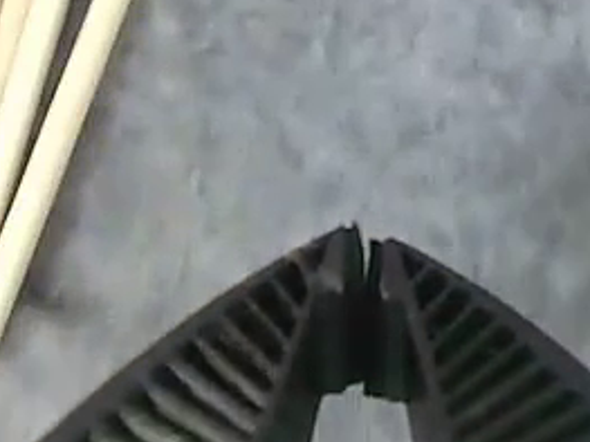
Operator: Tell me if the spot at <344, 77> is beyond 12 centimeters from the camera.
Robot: yes
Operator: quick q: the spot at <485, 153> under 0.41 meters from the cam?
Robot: yes
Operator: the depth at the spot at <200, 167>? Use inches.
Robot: 6.9 inches
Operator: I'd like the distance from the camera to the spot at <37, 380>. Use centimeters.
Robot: 17.7 centimeters
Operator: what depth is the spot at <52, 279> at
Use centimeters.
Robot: 17.9 centimeters
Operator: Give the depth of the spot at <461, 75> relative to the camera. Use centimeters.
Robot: 16.7 centimeters
